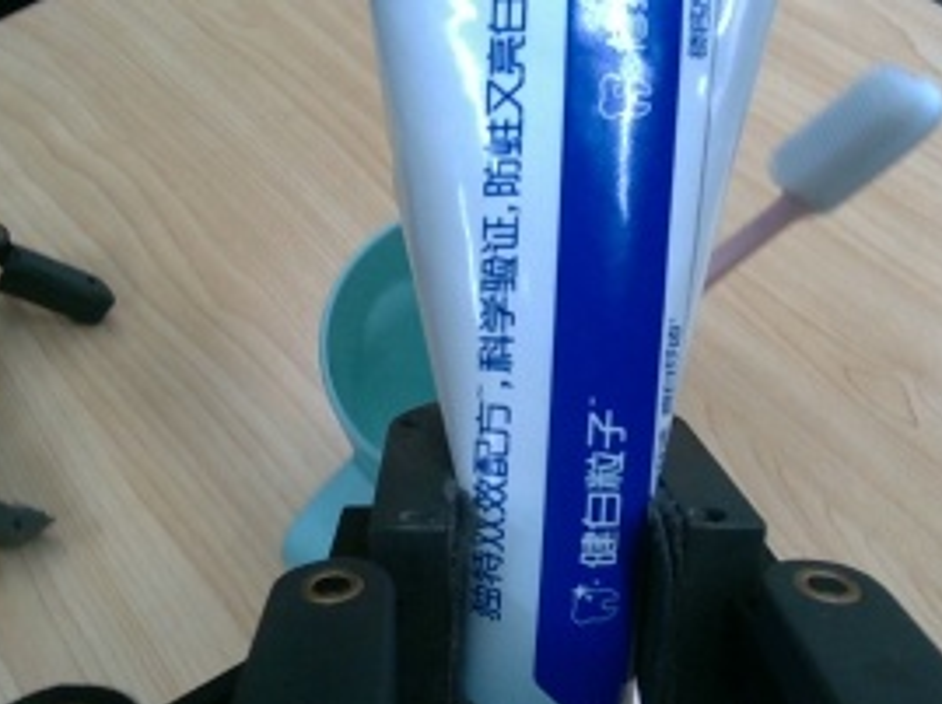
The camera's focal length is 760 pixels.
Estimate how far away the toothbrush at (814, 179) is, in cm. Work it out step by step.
Actual size ~ 1.5 cm
Opposite edges: (785, 143), (836, 205)
Size in pixels = sqrt((836 - 785)**2 + (205 - 143)**2) = 80 px
Depth = focal length * actual size / size in pixels = 760 * 1.5 / 80 = 14.2 cm
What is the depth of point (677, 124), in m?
0.069
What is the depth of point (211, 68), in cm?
39.1
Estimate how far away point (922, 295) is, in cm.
30.3
